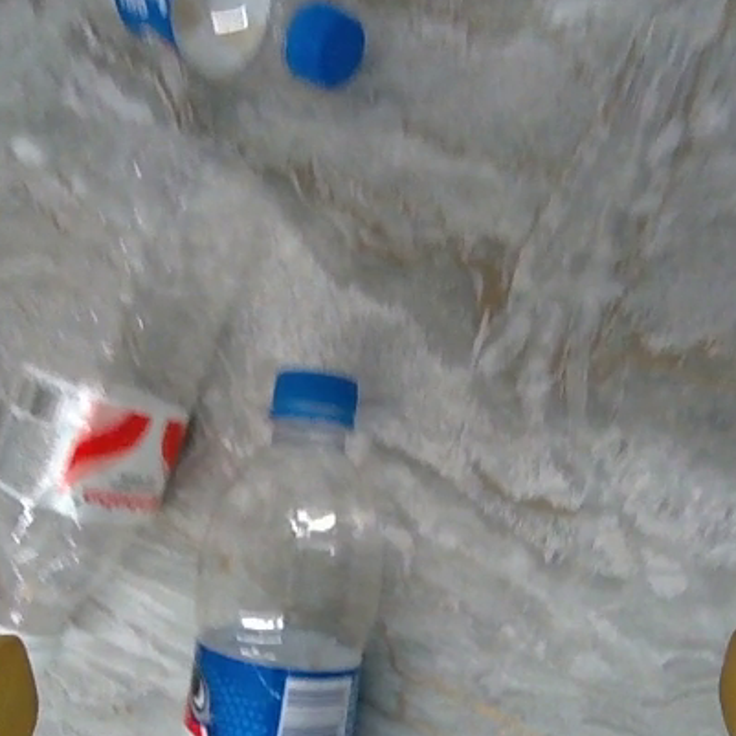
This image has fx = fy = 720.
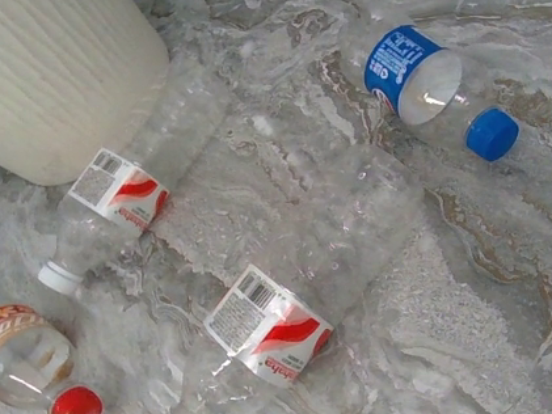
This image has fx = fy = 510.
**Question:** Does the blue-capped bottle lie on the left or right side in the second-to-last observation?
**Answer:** left

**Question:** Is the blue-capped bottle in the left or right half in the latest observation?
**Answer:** right

